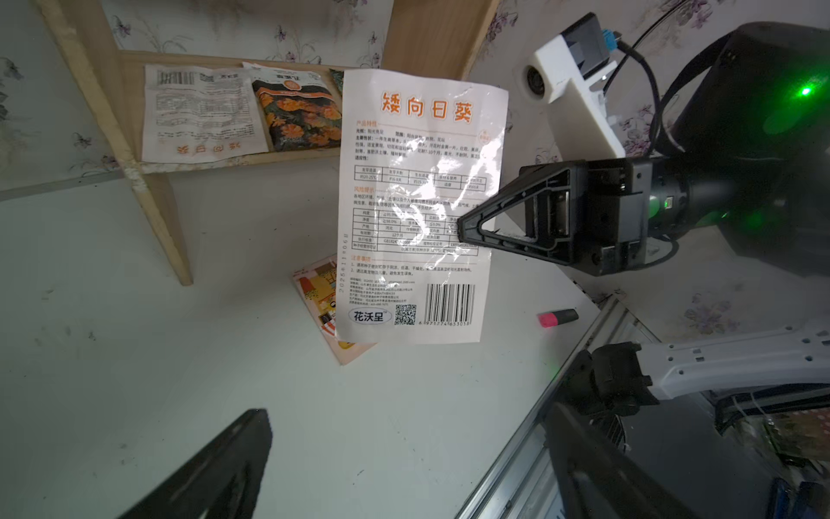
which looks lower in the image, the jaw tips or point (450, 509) Point (450, 509)
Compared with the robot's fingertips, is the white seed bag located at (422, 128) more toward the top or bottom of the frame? Top
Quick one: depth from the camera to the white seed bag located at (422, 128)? Around 20 cm
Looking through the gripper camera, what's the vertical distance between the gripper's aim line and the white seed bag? Up 7 cm
